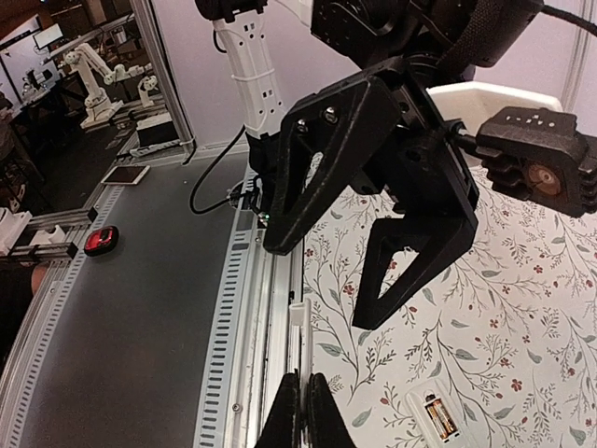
Camera distance of the spot at pixel (x=420, y=325)?
(A) 0.39 meters
(B) 0.09 meters
(C) 0.18 meters
Answer: (A)
Guess how far the spot at pixel (x=414, y=93) is from the lens.
(A) 0.14 meters
(B) 0.09 meters
(C) 0.06 meters
Answer: (A)
Range to the spot at pixel (x=395, y=76)?
(A) 0.13 meters
(B) 0.08 meters
Answer: (A)
What's the depth of the spot at pixel (x=438, y=38) in this frame?
(A) 0.08 meters
(B) 0.16 meters
Answer: (B)
